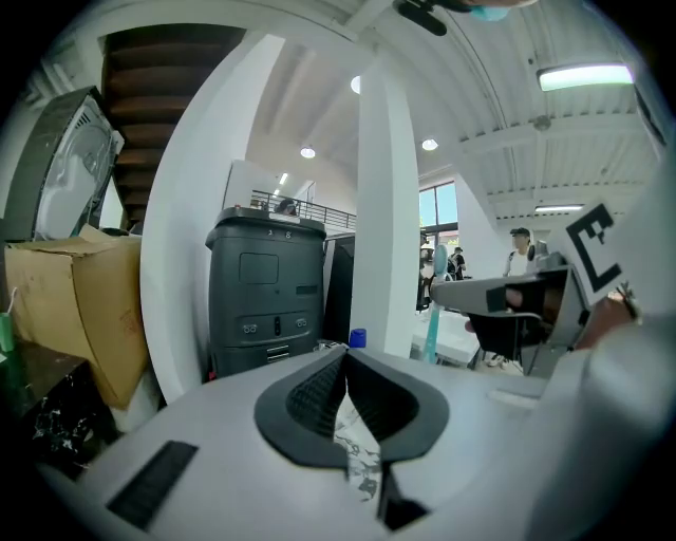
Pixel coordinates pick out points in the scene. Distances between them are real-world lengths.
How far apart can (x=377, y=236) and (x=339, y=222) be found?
5.99m

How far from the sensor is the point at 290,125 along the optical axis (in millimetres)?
3602

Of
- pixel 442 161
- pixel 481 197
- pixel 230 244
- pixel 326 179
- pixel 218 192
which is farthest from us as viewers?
pixel 326 179

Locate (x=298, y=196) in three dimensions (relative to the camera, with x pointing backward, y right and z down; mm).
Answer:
(-5543, -1555, -2752)

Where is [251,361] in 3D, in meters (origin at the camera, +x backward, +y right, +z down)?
(-0.580, -0.379, 0.397)

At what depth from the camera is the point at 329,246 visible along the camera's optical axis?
1.15 metres

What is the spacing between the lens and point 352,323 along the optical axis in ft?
2.56

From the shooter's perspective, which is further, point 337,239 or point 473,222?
point 473,222

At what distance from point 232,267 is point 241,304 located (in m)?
0.15

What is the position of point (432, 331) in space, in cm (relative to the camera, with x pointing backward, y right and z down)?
(-15.9, 10.4, 7.0)

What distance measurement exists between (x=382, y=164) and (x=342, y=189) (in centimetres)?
604.9

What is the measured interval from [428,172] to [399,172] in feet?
19.67

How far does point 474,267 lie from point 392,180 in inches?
198.94

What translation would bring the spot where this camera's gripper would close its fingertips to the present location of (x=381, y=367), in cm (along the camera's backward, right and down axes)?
(3.2, 1.5, 0.0)

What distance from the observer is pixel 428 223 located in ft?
17.97

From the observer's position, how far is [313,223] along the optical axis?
2.269ft

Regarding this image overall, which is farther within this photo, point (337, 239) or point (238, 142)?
point (238, 142)

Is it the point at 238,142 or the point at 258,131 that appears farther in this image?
the point at 258,131

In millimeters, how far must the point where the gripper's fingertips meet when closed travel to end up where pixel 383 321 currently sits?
543

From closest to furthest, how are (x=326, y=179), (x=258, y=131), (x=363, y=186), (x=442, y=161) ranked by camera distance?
1. (x=363, y=186)
2. (x=258, y=131)
3. (x=442, y=161)
4. (x=326, y=179)

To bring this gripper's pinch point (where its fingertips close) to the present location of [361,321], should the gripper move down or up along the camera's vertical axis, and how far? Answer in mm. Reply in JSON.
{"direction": "down", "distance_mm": 190}

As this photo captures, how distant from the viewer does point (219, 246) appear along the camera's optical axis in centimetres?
54.9

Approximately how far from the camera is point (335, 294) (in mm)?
1077

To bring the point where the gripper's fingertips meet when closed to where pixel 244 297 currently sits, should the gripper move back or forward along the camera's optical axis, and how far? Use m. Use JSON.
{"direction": "forward", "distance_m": 0.466}

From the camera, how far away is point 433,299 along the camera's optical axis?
15.7 centimetres

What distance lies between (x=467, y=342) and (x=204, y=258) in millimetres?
1585

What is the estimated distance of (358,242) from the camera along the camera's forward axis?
767 mm
